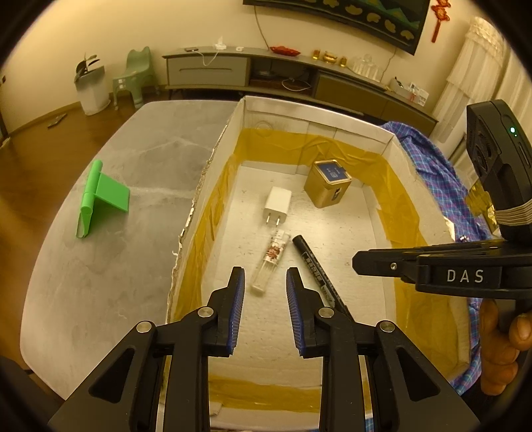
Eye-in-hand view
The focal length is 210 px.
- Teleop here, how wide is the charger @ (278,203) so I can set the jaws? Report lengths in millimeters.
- approximately 29 mm
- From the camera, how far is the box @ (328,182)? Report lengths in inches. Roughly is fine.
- approximately 10 in
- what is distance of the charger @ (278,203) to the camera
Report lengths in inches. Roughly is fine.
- approximately 10 in
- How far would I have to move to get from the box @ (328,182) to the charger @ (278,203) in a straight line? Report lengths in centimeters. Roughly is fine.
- approximately 7 cm
